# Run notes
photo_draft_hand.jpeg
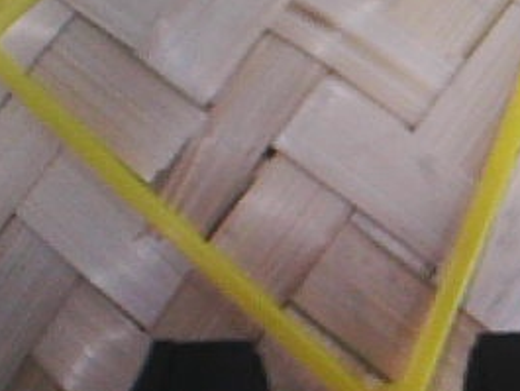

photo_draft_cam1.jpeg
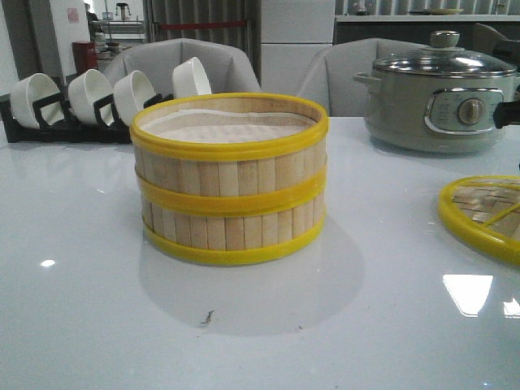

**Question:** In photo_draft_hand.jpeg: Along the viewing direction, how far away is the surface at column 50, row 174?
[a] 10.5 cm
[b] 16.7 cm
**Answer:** b

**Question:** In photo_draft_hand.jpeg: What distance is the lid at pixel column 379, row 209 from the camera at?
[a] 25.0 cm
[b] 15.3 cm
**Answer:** b

